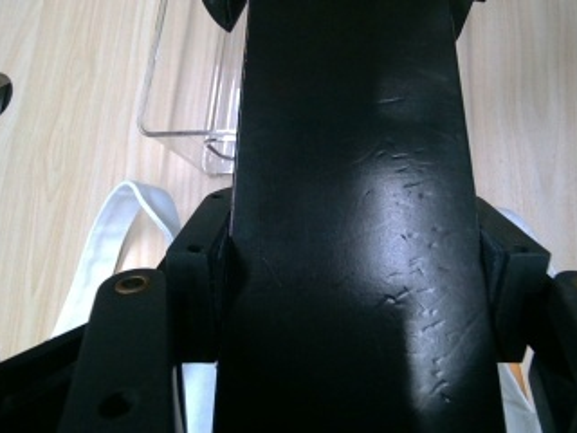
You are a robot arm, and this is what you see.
Q1. Tell me the distance between the camera and the bar at (348, 181). Use centimetres. Tell me briefly.
A1. About 8.6 cm.

Q2. What's the range from the camera to the spot at pixel (163, 240) in centimetres? Tell me briefly.
A2. About 29.2 cm.

Q3. depth from camera for the spot at pixel (410, 56)
Use centimetres. Answer in a sentence.
A3. The spot at pixel (410, 56) sits about 9.3 cm away.

